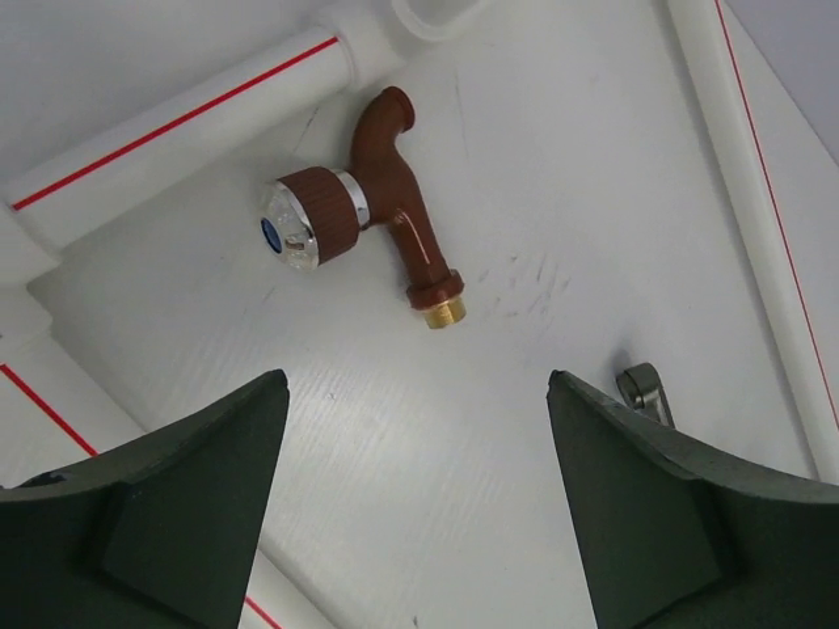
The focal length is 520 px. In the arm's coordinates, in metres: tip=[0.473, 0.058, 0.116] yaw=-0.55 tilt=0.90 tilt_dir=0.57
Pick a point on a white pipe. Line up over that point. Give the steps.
White pipe: at (698, 39)
Going straight down, the gripper lands at: (314, 339)
Gap right in the picture: about 0.230 m
Gap up in the picture: about 0.169 m
Picture right, in the arm's axes = (cos(yaw), sin(yaw)) = (cos(-0.55), sin(-0.55)) = (0.853, -0.523)
Picture up, in the arm's axes = (-sin(yaw), cos(yaw)) = (0.523, 0.853)
Move = gap right * picture right + gap up * picture up = 0.230 * (0.853, -0.523) + 0.169 * (0.523, 0.853) = (0.285, 0.024) m
Goal = tip + move = (0.473, 0.058) + (0.285, 0.024) = (0.758, 0.082) m
Distance to move = sqrt(0.285^2 + 0.024^2) = 0.286 m
Lined up before moving (within 0.02 m)? 0.286 >= 0.02, so no
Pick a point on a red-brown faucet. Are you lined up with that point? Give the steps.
Red-brown faucet: at (321, 209)
Going straight down, the gripper lands at: (314, 339)
Gap right in the picture: about -0.007 m
Gap up in the picture: about 0.056 m
Picture right, in the arm's axes = (cos(yaw), sin(yaw)) = (cos(-0.55), sin(-0.55)) = (0.853, -0.523)
Picture up, in the arm's axes = (-sin(yaw), cos(yaw)) = (0.523, 0.853)
Move = gap right * picture right + gap up * picture up = -0.007 * (0.853, -0.523) + 0.056 * (0.523, 0.853) = (0.023, 0.051) m
Goal = tip + move = (0.473, 0.058) + (0.023, 0.051) = (0.496, 0.109) m
Distance to move = sqrt(0.023^2 + 0.051^2) = 0.056 m
Lined up (within 0.02 m)? 0.056 >= 0.02, so no
